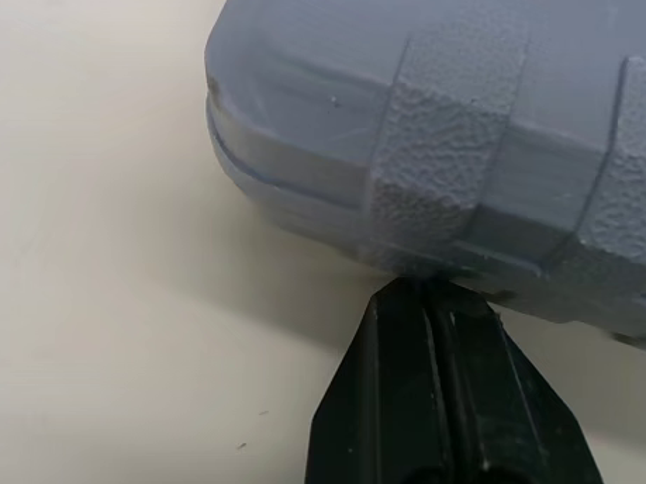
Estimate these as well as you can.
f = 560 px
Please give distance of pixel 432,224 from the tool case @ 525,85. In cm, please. 1.9 cm
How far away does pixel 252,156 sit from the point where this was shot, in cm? 6.9 cm
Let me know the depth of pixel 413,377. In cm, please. 6.3 cm
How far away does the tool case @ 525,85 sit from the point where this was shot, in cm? 5.7 cm
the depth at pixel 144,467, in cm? 9.5 cm
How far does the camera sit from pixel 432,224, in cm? 6.5 cm
